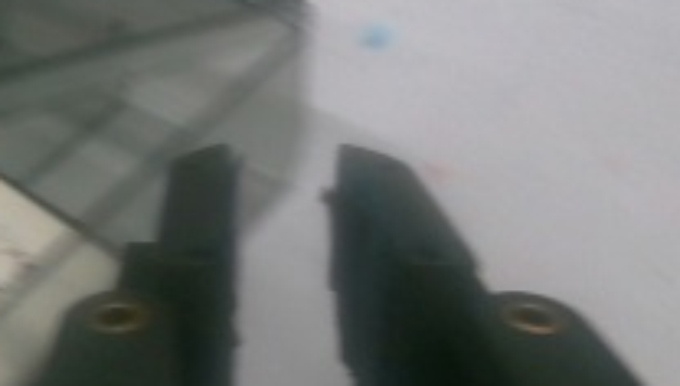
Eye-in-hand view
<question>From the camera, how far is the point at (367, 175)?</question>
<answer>9.8 cm</answer>
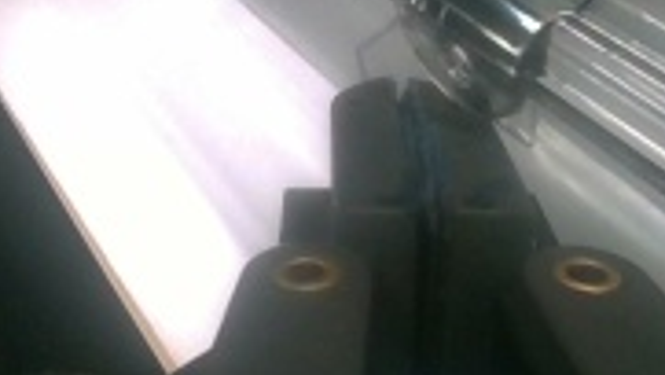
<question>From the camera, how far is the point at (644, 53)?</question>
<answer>13.8 cm</answer>
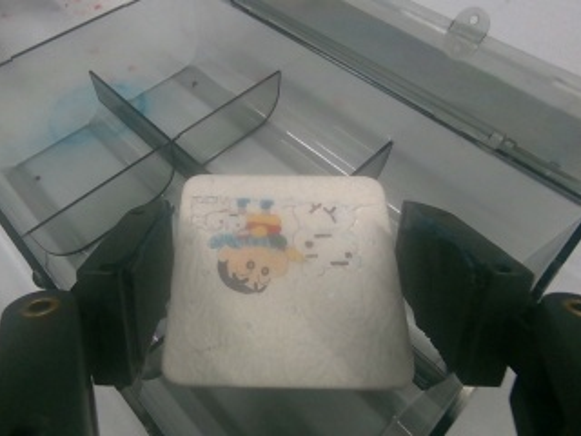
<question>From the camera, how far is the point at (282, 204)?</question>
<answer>9.4 cm</answer>
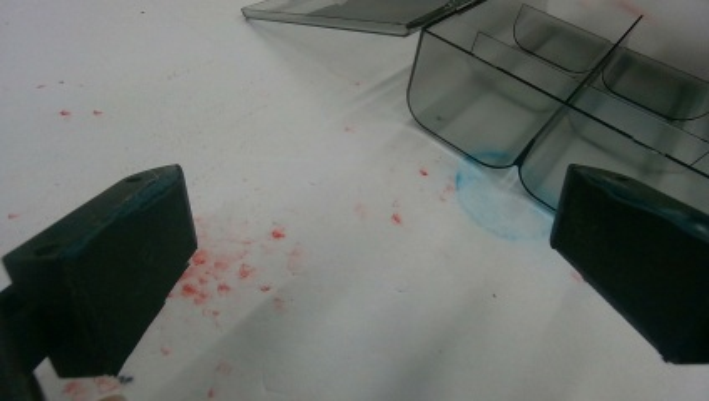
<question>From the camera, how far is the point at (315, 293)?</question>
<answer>12.0 cm</answer>
